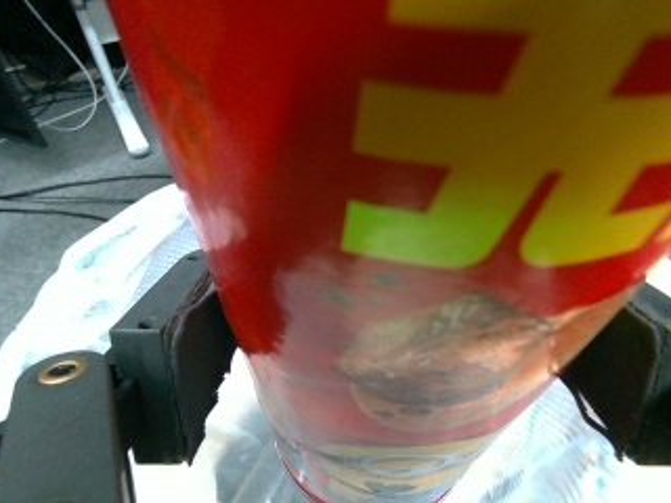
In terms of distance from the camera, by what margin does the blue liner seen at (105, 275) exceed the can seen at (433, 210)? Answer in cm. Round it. 18 centimeters
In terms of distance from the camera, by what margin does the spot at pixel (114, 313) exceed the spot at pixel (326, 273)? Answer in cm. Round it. 17 centimeters
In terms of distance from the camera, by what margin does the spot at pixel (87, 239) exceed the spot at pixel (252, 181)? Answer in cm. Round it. 17 centimeters
